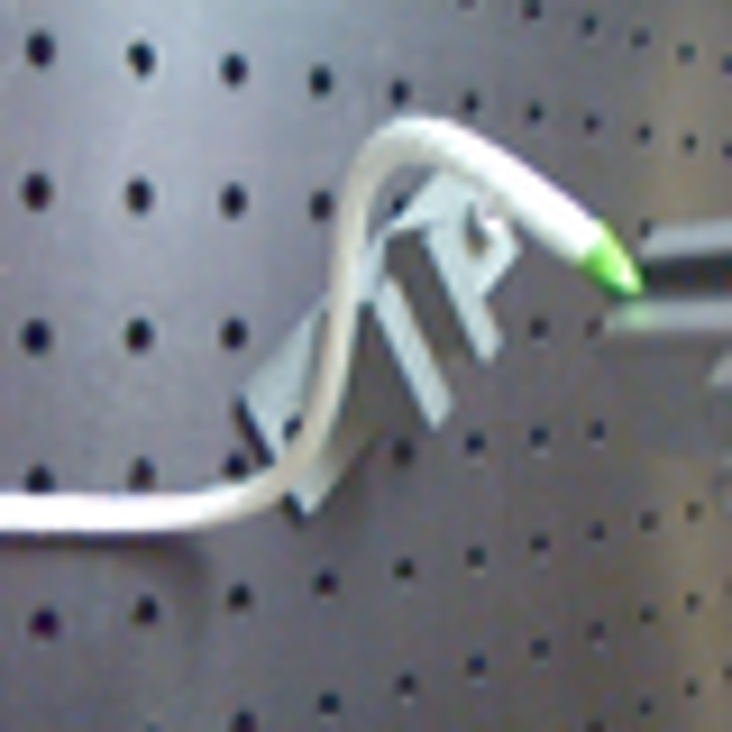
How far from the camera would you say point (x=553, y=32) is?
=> Roughly 28.5 centimetres
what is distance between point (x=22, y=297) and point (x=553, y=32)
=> Roughly 16.9 centimetres
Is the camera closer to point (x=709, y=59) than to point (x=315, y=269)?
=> No
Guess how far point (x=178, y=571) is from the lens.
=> Roughly 22.5 centimetres
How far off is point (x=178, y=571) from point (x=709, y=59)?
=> Roughly 23.0 centimetres
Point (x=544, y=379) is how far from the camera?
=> Roughly 28.5 centimetres
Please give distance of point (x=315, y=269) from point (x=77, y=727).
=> Roughly 10.3 centimetres
